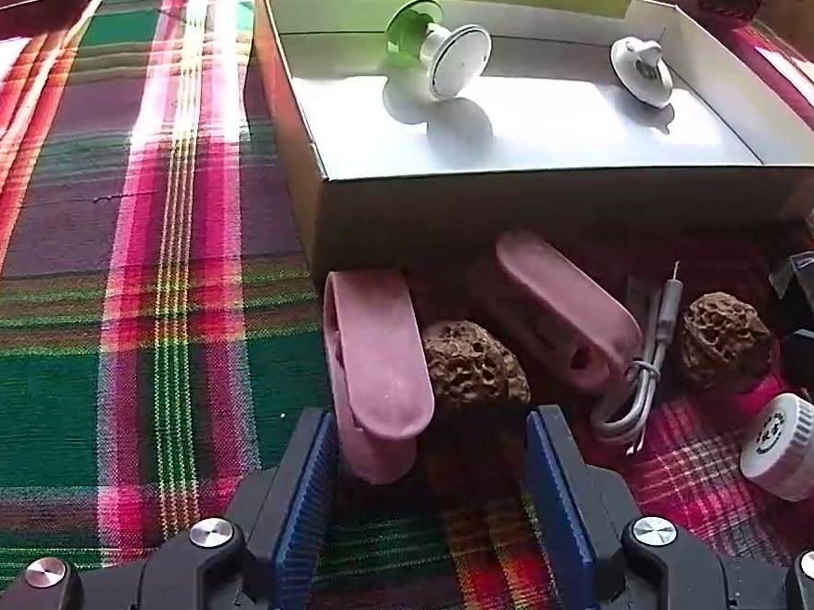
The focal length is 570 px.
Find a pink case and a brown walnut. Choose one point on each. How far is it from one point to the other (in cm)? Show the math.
Pink case: pixel (378, 362), depth ≈ 11.8 cm
Brown walnut: pixel (476, 366), depth ≈ 12.4 cm
Offset in the image plane ≈ 2.1 cm
Depth offset = 12.4 - 11.8 = 0.6 cm
Straight-line distance = sqrt(offset in the image plane^2 + depth offset^2) = sqrt(2.1^2 + 0.6^2) = 2.2 cm
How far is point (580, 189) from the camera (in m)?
0.160
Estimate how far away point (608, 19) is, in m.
0.291
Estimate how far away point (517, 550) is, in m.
0.119
